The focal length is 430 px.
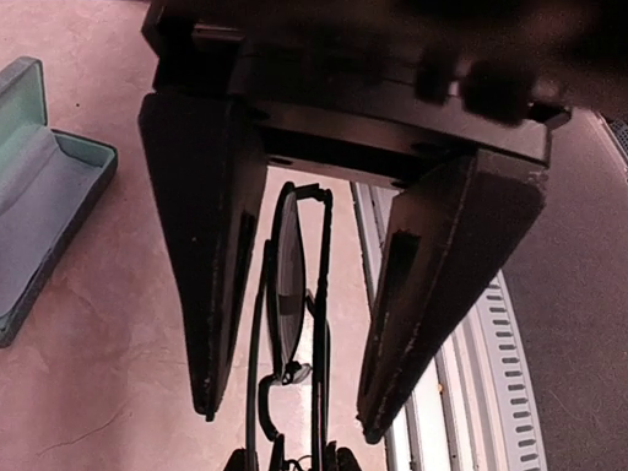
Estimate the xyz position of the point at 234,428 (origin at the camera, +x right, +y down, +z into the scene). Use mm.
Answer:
(-43, 107, 220)

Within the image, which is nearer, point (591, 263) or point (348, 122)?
point (348, 122)

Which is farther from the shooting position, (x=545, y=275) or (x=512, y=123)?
(x=545, y=275)

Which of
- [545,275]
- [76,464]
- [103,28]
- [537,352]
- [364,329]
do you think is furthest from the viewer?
[103,28]

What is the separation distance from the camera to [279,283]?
0.319 feet

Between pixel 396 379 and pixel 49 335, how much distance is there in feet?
0.69

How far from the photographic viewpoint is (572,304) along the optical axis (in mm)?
361

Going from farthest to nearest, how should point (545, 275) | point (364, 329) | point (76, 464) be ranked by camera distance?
point (545, 275) → point (364, 329) → point (76, 464)

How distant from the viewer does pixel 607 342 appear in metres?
0.35

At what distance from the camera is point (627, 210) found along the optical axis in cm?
51.9

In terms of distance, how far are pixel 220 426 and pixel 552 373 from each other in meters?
0.26

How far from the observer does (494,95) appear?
0.261 feet

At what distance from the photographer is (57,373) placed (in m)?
0.20

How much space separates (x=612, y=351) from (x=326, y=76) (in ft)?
1.37

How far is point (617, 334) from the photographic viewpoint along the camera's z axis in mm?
362

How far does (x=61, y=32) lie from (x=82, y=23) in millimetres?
28

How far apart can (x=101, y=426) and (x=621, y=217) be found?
0.63 metres

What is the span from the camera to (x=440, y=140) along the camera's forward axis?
0.273ft

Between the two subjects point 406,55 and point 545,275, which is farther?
point 545,275

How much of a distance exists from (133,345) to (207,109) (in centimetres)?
19.2

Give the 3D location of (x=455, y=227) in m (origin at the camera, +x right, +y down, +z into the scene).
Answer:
(0.028, -0.002, 0.083)

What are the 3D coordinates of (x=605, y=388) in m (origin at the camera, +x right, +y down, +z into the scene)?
(0.268, 0.134, 0.317)

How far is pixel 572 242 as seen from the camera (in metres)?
0.42
